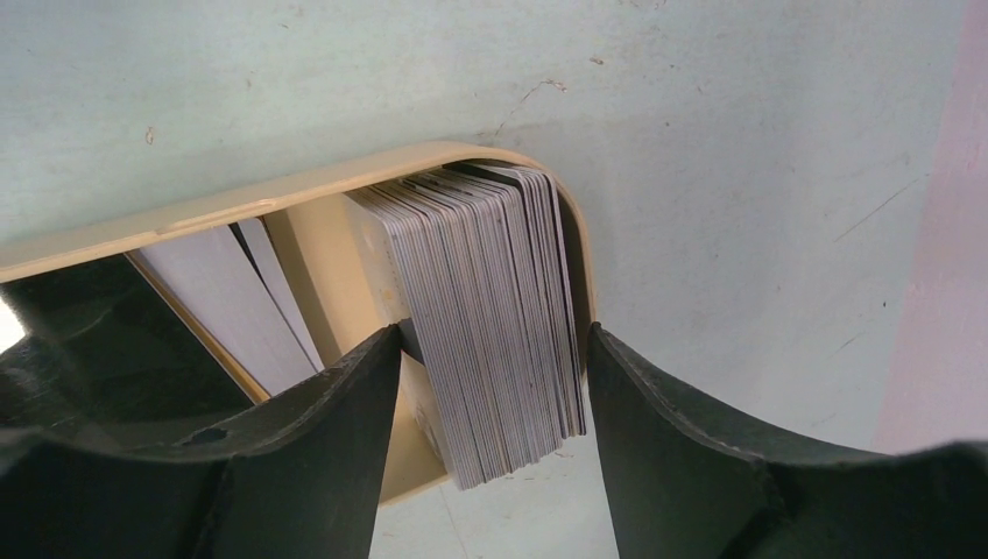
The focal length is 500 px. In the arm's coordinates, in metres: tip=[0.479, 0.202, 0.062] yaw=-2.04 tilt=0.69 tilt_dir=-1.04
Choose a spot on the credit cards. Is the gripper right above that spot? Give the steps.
Credit cards: pixel (489, 315)
Going straight down, the gripper lands at: (493, 336)
Offset right in the image ≈ -0.007 m
Offset up in the image ≈ 0.013 m
Image right, in the arm's axes = (cos(yaw), sin(yaw)) = (cos(-2.04), sin(-2.04)) = (-0.452, -0.892)
Image up, in the arm's axes = (-sin(yaw), cos(yaw)) = (0.892, -0.452)
Move = offset right × image right + offset up × image up = -0.007 × (-0.452, -0.892) + 0.013 × (0.892, -0.452) = (0.015, 0.000) m
Target = tip + move = (0.479, 0.202) + (0.015, 0.000) = (0.494, 0.202) m
Distance to move = √(0.015² + 0.000²) = 0.015 m
Lined up (within 0.02 m)? 0.015 < 0.02, so yes
